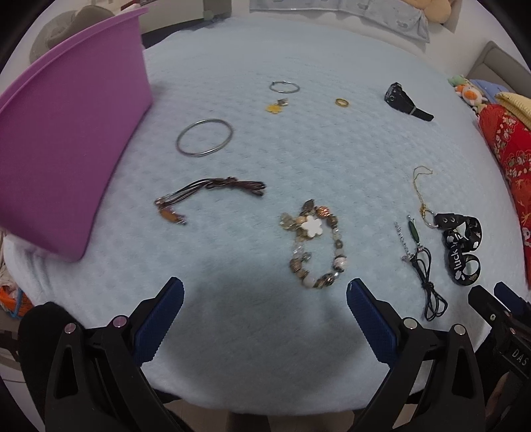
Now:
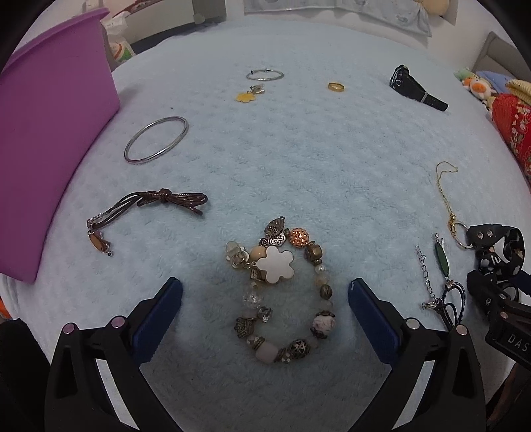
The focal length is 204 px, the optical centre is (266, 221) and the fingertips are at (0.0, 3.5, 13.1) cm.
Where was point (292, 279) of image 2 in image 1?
[320, 236]
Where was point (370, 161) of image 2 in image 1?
[366, 165]
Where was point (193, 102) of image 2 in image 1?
[230, 107]
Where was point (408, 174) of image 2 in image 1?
[392, 175]
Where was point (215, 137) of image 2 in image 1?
[258, 141]
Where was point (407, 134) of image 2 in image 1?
[394, 145]
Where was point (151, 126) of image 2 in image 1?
[195, 124]
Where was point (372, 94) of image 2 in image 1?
[370, 109]
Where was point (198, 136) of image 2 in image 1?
[245, 139]
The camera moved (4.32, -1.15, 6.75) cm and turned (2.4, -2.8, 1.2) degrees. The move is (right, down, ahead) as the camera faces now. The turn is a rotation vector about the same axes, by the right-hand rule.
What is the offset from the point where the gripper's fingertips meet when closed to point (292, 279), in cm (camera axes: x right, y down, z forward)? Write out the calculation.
Match in image 1: (320, 236)
Lens distortion: small
With the camera's turn undone = (320, 236) rotated by (-2.4, 2.8, -1.2) degrees = (331, 244)
Shift in x = 331 - 292 = 39 px
Pixels from centre = 331 - 266 = 65 px
Depth = (focal length * move right - pixels from centre * move ahead) / shift = (204 * 4.32 - 65 * 6.75) / 39 = (881.28 - 438.75) / 39 = 442.53 / 39 = 11.3 cm
Right of the camera = (x - centre x) * depth / focal length = (292 - 266) * 11.3 / 204 = 1.4 cm
Down from the camera = (y - centre y) * depth / focal length = (279 - 221) * 11.3 / 204 = 3.2 cm
Offset = (right, down, depth) - fingertips = (1.4, 3.2, 11.3) - (0.0, 3.5, 13.1) = (1.4, -0.3, -1.8) cm
Between the fingers? yes
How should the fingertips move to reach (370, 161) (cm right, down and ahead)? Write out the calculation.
Match in image 1: (366, 165)
Lens distortion: too large to triangulate
Depth by eye ~ 14.5 cm
Right of the camera ~ 8.5 cm
Down from the camera ~ -4.9 cm
Offset = (right, down, depth) - fingertips = (8.5, -4.9, 14.5) - (0.0, 3.5, 13.1) = (8.5, -8.4, 1.4) cm
Between the fingers? no
